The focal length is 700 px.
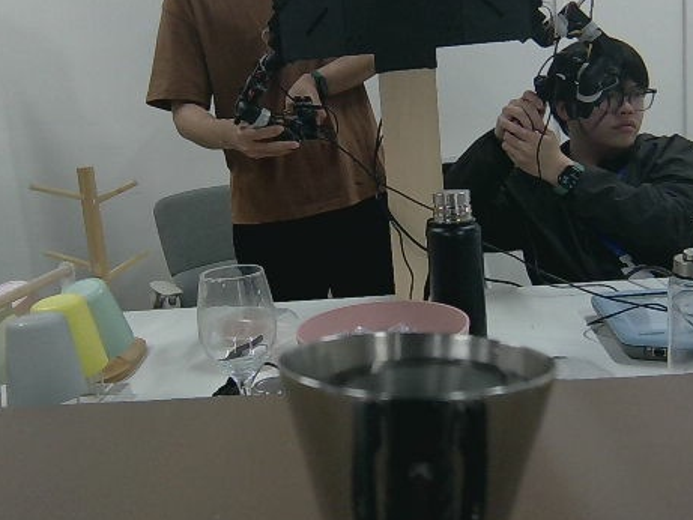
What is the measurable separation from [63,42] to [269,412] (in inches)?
92.00

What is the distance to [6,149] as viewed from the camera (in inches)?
102.09

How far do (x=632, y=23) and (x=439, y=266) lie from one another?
1949mm

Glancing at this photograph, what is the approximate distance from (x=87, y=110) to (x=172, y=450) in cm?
229.4

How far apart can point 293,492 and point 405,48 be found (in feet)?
2.789

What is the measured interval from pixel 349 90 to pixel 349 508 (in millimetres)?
1394

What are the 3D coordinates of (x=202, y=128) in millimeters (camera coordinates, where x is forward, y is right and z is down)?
(1455, -301, -275)

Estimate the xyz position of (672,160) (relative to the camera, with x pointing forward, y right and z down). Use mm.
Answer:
(1389, 653, -200)

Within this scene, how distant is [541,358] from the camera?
0.823ft

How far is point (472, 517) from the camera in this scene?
0.603ft

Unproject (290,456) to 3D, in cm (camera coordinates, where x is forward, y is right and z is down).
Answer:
(49.6, -3.9, 13.8)

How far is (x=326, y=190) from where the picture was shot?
5.078ft

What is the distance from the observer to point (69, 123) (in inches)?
101.03

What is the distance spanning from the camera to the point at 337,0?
112.0 cm

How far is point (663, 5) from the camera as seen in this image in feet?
7.873

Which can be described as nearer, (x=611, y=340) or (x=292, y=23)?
(x=611, y=340)

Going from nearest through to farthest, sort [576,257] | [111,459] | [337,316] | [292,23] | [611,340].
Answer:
[111,459]
[337,316]
[611,340]
[292,23]
[576,257]

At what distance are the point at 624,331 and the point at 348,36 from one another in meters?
0.623

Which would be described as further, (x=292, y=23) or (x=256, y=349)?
(x=292, y=23)

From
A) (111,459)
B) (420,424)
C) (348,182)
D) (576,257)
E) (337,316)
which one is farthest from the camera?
(348,182)

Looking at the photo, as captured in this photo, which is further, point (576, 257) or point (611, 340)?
point (576, 257)

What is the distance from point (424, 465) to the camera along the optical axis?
17.8cm

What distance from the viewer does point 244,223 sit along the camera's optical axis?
5.279ft
